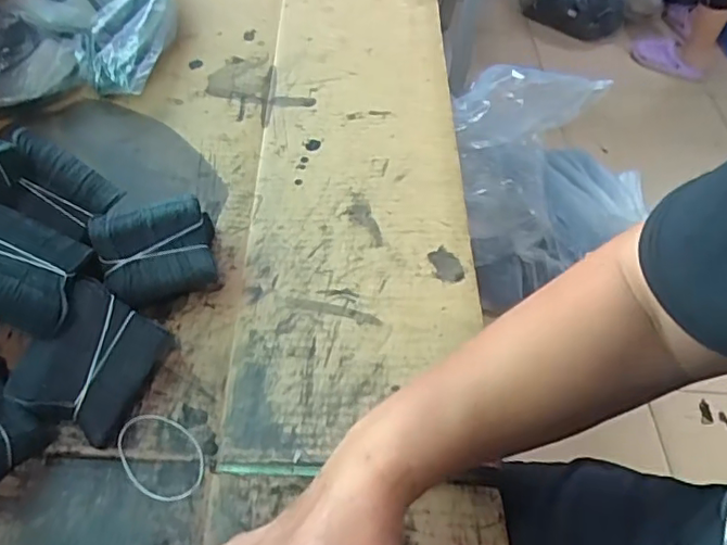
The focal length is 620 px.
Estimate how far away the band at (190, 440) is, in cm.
43.3
